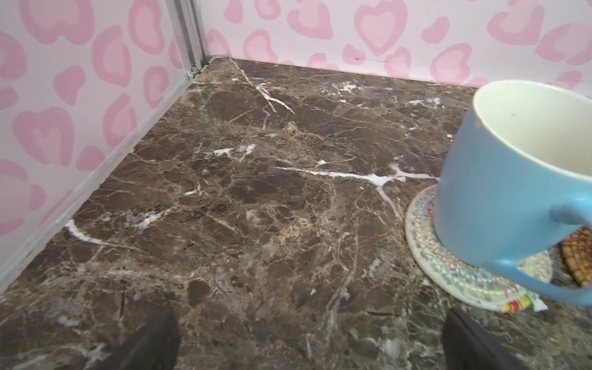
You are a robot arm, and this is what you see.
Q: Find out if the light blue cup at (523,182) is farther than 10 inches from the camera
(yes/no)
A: no
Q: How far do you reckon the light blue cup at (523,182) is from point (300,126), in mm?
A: ~224 millimetres
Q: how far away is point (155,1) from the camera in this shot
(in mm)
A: ~377 millimetres
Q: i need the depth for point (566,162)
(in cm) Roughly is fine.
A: ~16 centimetres
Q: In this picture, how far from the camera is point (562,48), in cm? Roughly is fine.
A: ~35 centimetres
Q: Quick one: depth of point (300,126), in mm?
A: ~319 millimetres
